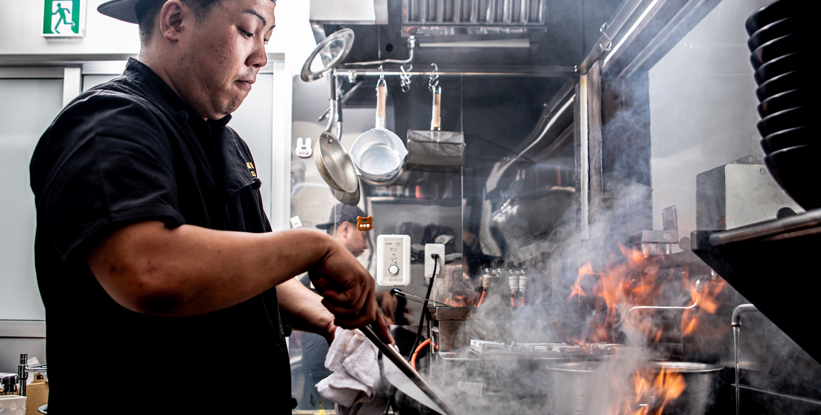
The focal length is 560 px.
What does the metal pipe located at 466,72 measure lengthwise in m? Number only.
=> 0.94
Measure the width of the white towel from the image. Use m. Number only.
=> 0.19
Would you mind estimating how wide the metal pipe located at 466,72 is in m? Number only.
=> 0.02
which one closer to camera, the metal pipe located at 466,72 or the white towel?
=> white towel
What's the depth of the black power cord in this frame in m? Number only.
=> 2.14
